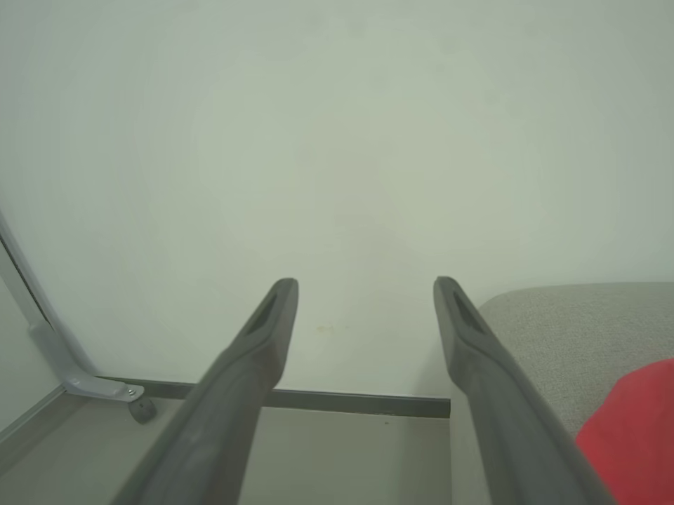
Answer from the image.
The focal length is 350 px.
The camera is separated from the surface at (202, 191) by 23.0 in.
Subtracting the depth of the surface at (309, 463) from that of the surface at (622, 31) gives -10.1 in.
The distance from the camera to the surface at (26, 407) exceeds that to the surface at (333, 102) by 11.1 in.
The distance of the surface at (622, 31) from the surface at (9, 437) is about 47.8 in.
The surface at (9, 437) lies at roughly 28.1 in from the camera.
